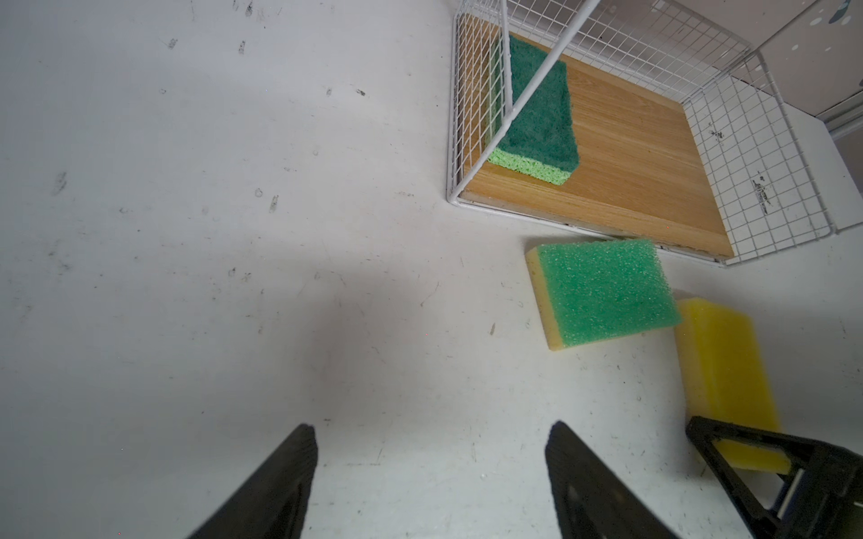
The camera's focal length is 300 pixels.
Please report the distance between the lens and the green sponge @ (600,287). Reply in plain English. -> Roughly 22.3 centimeters.
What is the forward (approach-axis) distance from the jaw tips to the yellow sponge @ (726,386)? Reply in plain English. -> Estimated 10.0 centimeters.
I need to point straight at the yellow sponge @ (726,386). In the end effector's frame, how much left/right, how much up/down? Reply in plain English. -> It's 22.5 centimeters to the right and 9.2 centimeters down.
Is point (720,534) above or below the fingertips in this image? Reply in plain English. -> In the image, point (720,534) is below the fingertips.
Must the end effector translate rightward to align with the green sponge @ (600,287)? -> yes
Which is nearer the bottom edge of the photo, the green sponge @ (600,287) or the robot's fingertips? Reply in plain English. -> The robot's fingertips are nearer the bottom of the photo than the green sponge @ (600,287).
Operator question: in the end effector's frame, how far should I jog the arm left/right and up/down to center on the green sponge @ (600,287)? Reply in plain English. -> The in-plane displacement from the gripper axis to the green sponge @ (600,287) amounts to 12.8 centimeters to the right and 2.7 centimeters down.
